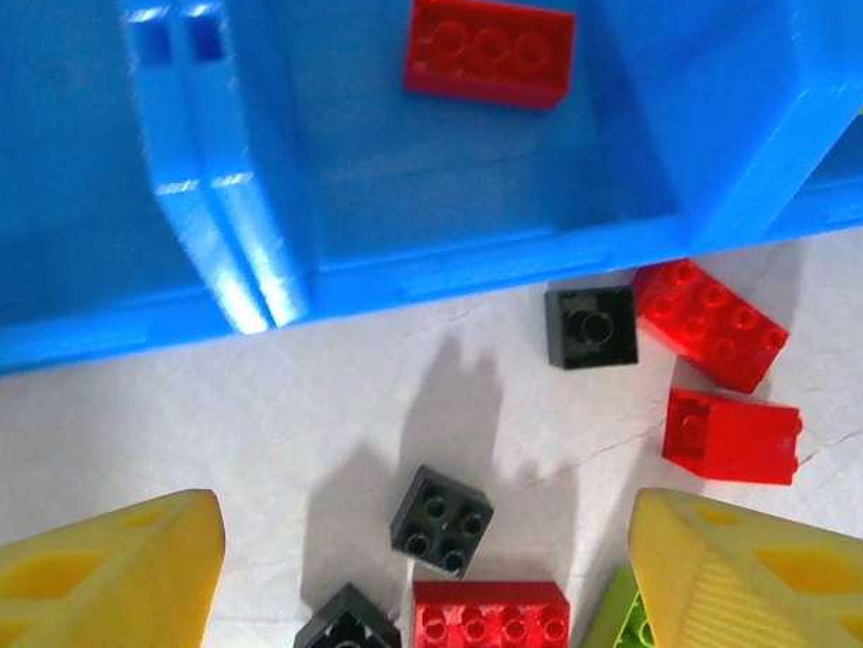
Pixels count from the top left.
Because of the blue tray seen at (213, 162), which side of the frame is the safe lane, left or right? right
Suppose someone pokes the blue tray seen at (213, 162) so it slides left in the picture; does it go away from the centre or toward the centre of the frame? away from the centre
